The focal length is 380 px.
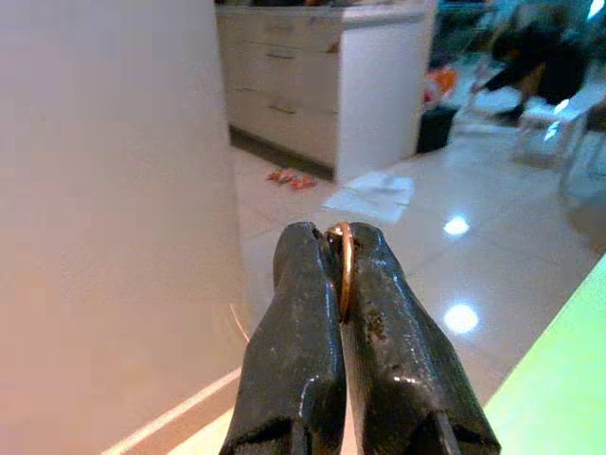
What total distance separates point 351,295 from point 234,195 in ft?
2.042

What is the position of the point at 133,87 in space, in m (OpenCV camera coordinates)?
(-0.221, -0.175, 0.497)

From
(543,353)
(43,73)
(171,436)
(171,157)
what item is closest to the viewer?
(543,353)

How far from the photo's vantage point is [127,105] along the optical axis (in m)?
0.500

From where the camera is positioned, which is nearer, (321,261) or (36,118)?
(321,261)

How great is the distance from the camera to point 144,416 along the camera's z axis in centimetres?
74.3

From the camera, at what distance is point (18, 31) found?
0.407 m

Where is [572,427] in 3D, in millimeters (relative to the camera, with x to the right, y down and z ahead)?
(175, 133, 252)

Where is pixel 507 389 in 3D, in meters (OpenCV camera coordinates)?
(0.145, 0.119, 0.274)

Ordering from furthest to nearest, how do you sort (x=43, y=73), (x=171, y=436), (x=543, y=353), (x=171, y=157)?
1. (x=171, y=436)
2. (x=171, y=157)
3. (x=43, y=73)
4. (x=543, y=353)

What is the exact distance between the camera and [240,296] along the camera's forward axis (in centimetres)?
77.9

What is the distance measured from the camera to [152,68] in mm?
503

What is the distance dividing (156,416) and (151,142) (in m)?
0.550

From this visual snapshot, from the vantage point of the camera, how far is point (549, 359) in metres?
0.296

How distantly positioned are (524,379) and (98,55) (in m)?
0.545

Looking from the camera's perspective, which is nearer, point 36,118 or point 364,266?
point 364,266

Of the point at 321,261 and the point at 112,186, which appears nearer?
the point at 321,261

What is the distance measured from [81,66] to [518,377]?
543 mm

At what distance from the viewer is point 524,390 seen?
0.274 meters

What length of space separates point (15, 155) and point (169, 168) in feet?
0.611

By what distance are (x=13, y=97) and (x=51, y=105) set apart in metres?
0.035

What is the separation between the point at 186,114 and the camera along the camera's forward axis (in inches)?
21.91

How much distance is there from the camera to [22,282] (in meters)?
0.507
